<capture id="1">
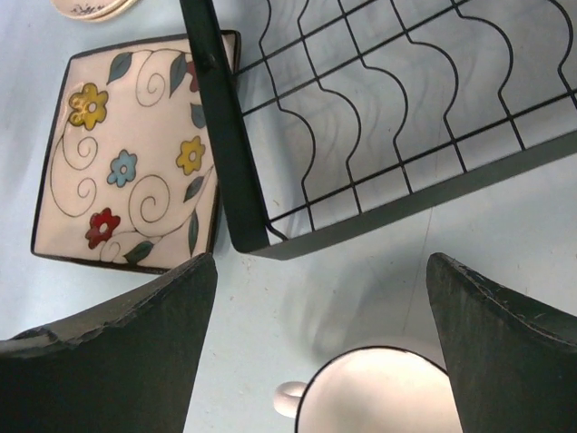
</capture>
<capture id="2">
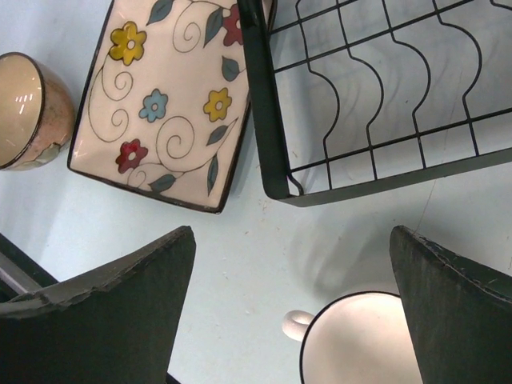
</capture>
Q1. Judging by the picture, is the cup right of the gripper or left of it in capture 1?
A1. right

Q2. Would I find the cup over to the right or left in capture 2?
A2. left

